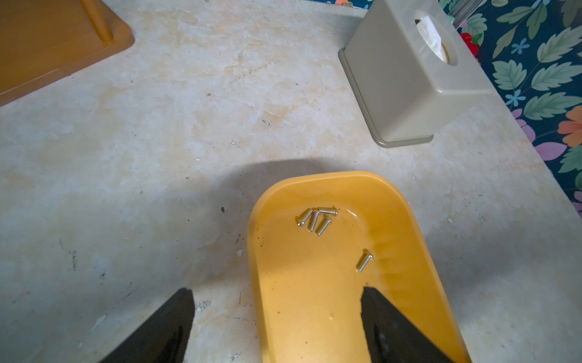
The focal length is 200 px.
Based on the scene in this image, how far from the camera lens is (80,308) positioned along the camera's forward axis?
6.49 inches

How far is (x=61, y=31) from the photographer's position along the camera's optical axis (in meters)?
0.243

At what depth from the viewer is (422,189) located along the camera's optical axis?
0.302 m

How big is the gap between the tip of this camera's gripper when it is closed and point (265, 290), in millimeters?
117

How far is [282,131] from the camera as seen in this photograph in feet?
0.905

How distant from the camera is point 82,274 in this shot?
0.172 m

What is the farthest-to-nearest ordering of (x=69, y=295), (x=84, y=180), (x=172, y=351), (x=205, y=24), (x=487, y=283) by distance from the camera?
(x=205, y=24), (x=487, y=283), (x=84, y=180), (x=69, y=295), (x=172, y=351)

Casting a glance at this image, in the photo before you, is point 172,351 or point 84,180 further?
point 84,180

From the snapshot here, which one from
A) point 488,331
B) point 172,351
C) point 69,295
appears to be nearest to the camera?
point 172,351

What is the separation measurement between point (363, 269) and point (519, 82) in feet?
1.920

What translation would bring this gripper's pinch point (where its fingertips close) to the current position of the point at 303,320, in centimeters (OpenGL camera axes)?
(1.7, -7.7, -10.3)

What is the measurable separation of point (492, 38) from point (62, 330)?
88.4cm

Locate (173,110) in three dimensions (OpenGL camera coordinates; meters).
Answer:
(-0.137, 0.080, -0.247)

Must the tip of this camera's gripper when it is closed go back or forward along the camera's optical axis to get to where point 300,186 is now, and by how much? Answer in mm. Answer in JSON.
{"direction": "forward", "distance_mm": 94}

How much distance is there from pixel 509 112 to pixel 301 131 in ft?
1.692

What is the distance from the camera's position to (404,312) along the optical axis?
20.8 cm

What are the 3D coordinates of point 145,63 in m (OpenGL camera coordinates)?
(-0.181, 0.141, -0.262)

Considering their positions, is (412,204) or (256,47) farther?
(256,47)

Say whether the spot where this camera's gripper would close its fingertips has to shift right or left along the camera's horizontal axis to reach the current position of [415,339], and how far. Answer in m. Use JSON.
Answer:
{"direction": "right", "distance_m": 0.041}

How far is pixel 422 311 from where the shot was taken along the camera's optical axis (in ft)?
0.625

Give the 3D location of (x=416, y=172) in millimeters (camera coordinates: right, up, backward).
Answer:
(199, 11, -310)

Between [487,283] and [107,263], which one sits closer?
[107,263]

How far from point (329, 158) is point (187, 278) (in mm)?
209

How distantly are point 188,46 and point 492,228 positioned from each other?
0.517m

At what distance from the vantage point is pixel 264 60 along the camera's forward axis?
0.315m

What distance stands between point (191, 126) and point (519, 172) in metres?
0.570

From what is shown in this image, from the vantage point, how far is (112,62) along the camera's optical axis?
251 mm
